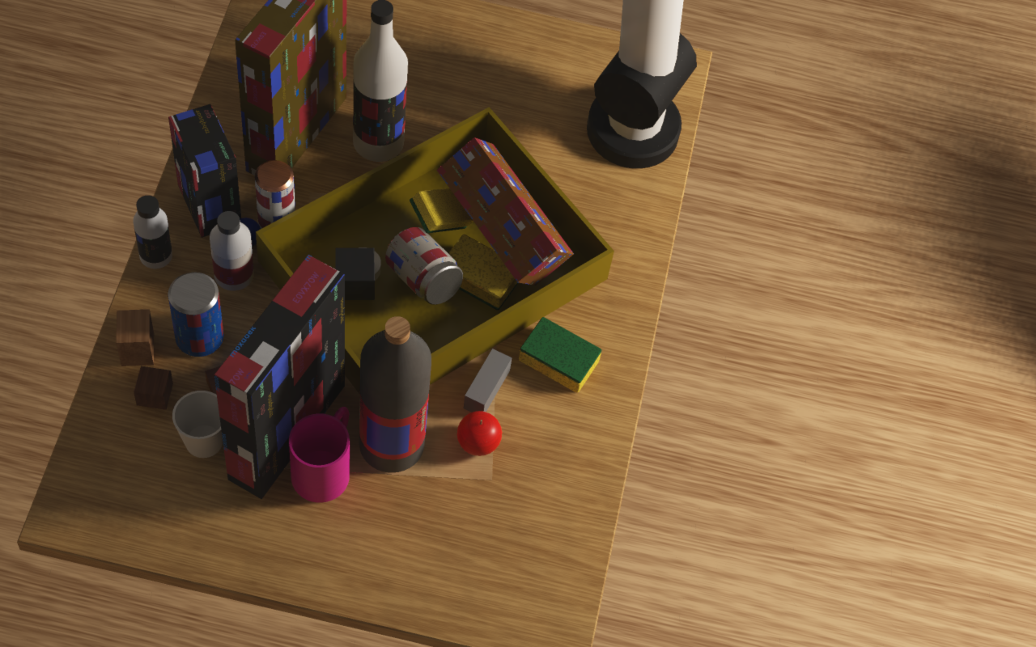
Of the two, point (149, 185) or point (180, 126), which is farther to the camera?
point (149, 185)

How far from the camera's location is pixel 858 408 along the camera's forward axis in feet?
11.667

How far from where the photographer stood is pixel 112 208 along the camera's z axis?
3.649 meters

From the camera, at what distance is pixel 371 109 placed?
251.7cm

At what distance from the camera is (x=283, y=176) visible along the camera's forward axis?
95.83 inches

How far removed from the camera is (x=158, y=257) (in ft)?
8.122

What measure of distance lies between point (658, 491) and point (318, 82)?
1.244 meters

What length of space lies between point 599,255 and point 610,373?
0.166m

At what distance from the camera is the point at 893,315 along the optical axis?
367.6cm

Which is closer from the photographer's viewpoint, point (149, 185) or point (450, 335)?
point (450, 335)

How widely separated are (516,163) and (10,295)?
4.526 feet

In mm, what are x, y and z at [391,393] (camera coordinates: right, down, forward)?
(-155, 86, 2175)

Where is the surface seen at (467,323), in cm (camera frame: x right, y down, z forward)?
(-7.1, 0.1, 249.1)

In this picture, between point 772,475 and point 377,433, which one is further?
point 772,475

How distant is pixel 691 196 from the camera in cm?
378.7

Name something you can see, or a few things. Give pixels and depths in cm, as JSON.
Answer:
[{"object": "cup", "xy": [199, 423], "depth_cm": 237.1}, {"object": "mug", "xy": [320, 449], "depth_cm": 236.6}]

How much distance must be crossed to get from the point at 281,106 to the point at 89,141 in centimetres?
140.5

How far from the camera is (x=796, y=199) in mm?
3806
